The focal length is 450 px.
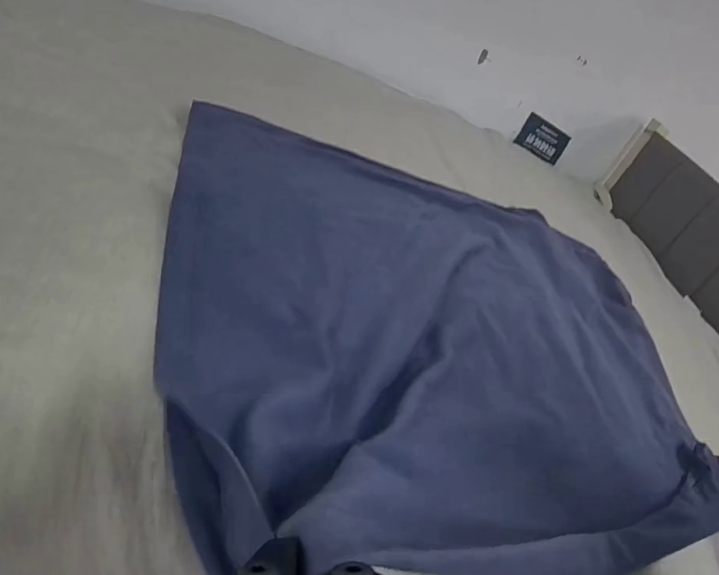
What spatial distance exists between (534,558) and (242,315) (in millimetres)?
230

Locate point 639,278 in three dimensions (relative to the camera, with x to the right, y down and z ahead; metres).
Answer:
(0.577, -0.033, 0.819)

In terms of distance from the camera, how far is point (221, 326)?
0.240 m

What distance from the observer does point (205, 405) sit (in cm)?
20.0

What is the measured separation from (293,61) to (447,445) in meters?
0.745

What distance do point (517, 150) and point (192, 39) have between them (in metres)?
0.872

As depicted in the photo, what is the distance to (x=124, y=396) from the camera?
18.6 cm

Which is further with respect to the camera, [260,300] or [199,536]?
[260,300]

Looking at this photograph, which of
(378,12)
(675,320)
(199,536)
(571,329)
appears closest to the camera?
(199,536)

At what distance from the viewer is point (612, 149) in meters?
1.304

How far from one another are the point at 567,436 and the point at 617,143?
4.345 ft

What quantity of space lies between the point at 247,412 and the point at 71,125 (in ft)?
0.966

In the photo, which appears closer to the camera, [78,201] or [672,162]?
[78,201]

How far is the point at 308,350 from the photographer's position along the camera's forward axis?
0.255m

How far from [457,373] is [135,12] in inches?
32.39

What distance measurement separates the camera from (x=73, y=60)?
40.7 cm

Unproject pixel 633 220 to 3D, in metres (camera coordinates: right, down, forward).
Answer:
(0.810, -0.215, 1.175)

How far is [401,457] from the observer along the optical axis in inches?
9.14

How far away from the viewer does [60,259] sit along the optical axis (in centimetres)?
22.0

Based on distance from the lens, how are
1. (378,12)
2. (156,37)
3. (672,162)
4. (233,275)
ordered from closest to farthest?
(233,275), (156,37), (378,12), (672,162)

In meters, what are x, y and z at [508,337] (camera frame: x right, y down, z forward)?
(0.130, 0.041, 0.377)

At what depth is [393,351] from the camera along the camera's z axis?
29.2cm

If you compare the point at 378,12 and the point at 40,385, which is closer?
the point at 40,385
